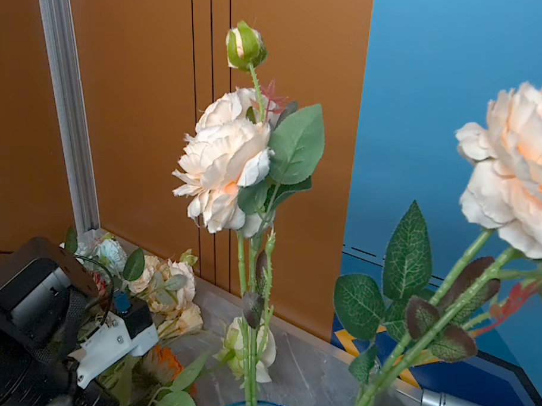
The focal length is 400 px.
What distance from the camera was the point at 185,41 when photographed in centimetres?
62.2

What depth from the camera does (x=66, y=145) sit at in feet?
2.731

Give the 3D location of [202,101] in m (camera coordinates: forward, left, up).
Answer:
(0.647, 0.116, 0.157)

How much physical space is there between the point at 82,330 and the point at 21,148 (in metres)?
0.551

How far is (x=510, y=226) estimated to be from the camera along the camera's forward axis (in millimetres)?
188

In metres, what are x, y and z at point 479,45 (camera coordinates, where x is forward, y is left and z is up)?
(0.437, -0.212, 0.153)

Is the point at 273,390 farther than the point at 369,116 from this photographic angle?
Yes

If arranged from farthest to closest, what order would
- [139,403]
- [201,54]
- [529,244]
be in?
1. [201,54]
2. [139,403]
3. [529,244]

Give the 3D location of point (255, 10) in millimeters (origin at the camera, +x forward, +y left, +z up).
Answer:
(546, 24, 248)

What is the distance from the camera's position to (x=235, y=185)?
0.242m

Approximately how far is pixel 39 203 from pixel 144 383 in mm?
511

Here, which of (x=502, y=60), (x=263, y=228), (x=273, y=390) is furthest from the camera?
(x=273, y=390)

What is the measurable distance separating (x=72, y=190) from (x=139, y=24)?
0.415 metres

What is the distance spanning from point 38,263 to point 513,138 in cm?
32.0

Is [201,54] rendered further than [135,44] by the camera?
No

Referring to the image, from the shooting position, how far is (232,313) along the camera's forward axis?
0.689 metres

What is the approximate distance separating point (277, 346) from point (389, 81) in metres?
0.394

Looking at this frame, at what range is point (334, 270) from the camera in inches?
25.00

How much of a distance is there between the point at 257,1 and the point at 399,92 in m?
0.221

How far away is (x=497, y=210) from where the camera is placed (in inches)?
7.46

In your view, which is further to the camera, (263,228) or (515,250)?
(263,228)

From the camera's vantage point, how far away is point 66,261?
33.1 centimetres

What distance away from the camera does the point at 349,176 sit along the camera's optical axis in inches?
22.38
